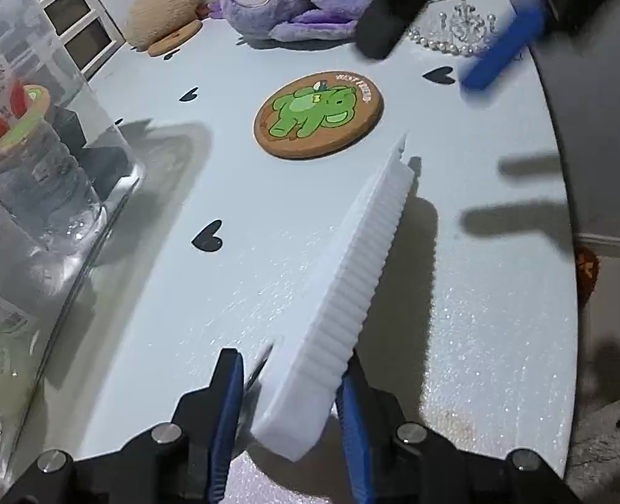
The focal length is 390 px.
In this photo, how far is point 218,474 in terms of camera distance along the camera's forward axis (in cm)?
7.2

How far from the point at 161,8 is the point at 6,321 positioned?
1.689 ft

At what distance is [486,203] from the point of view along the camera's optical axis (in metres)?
0.187

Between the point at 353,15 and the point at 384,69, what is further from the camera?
the point at 353,15

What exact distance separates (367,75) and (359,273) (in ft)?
0.714

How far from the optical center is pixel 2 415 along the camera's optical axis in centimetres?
18.5

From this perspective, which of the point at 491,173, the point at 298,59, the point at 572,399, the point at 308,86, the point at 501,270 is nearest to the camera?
the point at 572,399

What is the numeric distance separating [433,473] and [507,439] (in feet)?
0.287

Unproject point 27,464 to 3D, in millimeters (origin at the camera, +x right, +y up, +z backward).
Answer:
(-196, -149, -183)

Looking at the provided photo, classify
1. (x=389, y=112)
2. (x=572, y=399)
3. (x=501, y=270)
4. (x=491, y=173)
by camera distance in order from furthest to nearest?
(x=389, y=112)
(x=491, y=173)
(x=501, y=270)
(x=572, y=399)

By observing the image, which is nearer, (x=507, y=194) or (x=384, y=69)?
(x=507, y=194)

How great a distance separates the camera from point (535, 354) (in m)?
0.139

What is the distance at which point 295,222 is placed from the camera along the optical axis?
22.1cm

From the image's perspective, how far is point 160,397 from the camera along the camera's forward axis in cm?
18.5

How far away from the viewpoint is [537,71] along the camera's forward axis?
0.228 m

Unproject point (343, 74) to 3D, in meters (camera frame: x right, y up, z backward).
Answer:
(0.027, 0.139, -0.278)

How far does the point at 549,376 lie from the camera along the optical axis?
0.433 feet

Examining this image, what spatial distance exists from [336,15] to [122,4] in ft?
1.845

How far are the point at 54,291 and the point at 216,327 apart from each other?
143 mm

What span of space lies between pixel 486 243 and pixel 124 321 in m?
0.217

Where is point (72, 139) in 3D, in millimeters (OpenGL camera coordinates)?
(-174, 85, -235)

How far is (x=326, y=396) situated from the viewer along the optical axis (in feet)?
0.330
